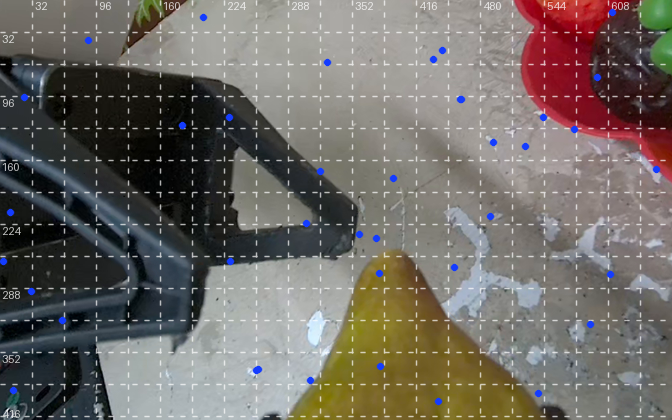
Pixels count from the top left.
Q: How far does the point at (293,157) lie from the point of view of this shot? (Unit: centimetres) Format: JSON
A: {"result_cm": 16.4}
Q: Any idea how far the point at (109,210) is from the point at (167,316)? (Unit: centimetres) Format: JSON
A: {"result_cm": 2.3}
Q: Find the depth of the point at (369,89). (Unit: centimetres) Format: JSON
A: {"result_cm": 36.0}
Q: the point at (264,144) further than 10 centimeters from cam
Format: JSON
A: {"result": true}
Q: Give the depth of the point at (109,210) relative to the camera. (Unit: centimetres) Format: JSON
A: {"result_cm": 10.3}
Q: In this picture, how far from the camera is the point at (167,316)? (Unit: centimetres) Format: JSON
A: {"result_cm": 10.5}
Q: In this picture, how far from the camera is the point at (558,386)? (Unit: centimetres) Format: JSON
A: {"result_cm": 20.8}
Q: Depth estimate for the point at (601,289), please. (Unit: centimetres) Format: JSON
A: {"result_cm": 21.6}
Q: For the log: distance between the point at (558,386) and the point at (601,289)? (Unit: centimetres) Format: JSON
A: {"result_cm": 4.6}
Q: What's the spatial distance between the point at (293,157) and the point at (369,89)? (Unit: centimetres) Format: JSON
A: {"result_cm": 21.2}
